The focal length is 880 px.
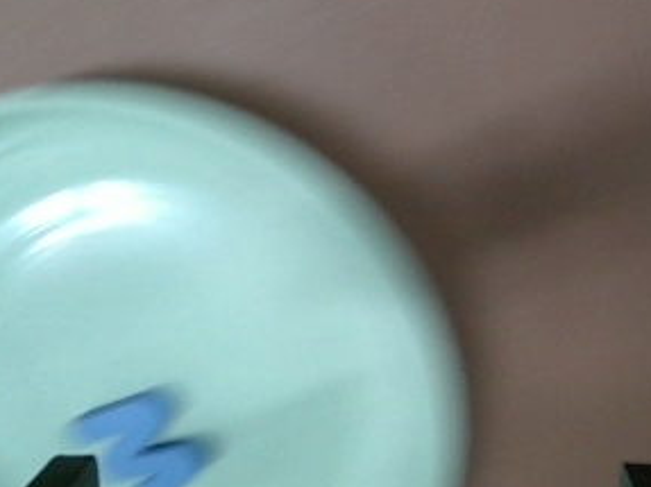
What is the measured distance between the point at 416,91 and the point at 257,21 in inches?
1.95

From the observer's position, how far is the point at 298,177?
0.245 meters

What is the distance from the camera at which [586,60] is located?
23.7 cm

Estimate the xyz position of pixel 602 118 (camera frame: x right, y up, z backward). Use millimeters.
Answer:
(78, 35, -241)

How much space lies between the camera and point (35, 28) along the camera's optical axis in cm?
26.3

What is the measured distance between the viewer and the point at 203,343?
0.280 meters

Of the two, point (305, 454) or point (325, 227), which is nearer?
point (325, 227)

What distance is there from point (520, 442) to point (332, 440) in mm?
59

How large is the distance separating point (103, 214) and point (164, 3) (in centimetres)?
6.6

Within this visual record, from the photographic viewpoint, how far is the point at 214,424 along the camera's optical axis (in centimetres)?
28.8

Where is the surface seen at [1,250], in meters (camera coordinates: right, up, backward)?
(-0.099, -0.002, -0.283)

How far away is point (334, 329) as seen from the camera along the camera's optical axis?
0.884 ft

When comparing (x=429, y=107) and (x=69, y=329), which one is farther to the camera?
(x=69, y=329)

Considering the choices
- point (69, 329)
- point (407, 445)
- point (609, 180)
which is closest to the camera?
point (609, 180)

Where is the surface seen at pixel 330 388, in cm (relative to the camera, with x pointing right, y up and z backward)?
(0.2, -4.4, -27.6)

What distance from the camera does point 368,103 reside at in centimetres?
25.1

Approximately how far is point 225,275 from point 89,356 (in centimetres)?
5.4

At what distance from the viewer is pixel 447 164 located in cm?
25.2

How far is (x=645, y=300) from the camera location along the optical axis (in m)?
0.254

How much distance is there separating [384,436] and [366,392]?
1.4 cm

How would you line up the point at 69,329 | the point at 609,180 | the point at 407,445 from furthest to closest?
the point at 69,329 → the point at 407,445 → the point at 609,180

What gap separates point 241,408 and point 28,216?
0.088m

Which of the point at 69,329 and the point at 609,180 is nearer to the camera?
the point at 609,180
